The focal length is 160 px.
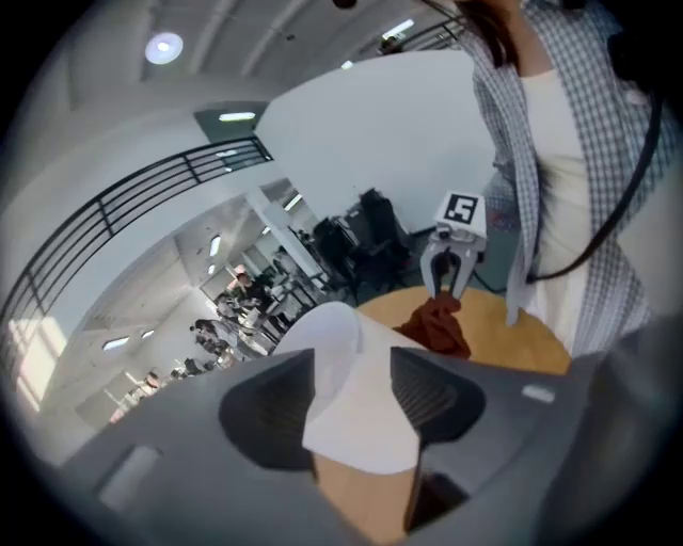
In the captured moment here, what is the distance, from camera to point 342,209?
8.648 ft

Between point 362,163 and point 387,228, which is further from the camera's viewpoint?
point 362,163

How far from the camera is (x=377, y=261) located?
1632mm

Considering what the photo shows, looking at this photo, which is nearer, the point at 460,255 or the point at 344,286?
the point at 460,255

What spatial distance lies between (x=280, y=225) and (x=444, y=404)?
2.37 m

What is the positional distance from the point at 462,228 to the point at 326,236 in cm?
144.3

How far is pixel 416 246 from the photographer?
2226 millimetres

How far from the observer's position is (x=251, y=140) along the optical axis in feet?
7.86

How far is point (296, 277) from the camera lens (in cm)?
272.7

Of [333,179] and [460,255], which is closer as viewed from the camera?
[460,255]

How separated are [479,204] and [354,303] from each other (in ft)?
5.98

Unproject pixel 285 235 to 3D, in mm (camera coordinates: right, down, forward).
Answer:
(-995, -586, 2452)

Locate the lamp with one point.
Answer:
[332, 339]

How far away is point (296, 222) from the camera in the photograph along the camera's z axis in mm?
3803

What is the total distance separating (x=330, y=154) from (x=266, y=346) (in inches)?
128.12

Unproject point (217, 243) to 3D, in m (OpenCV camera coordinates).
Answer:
(-2.804, -0.601, 2.883)

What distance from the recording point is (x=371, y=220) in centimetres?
165.6

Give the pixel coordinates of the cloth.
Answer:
(437, 324)

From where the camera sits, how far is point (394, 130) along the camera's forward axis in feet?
5.13
